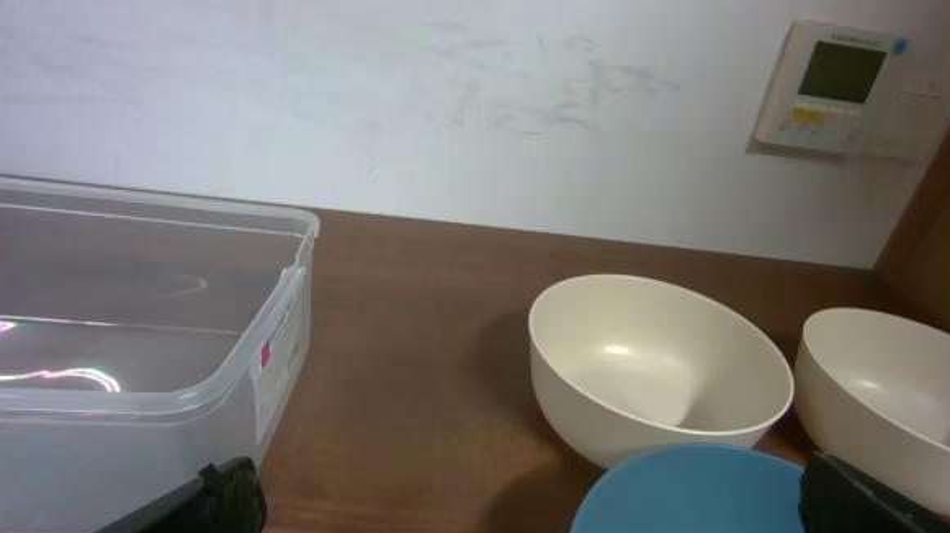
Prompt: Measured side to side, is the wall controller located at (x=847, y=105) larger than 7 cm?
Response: yes

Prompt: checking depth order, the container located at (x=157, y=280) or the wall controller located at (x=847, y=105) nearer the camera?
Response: the container

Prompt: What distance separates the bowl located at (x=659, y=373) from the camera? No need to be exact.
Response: 42 cm

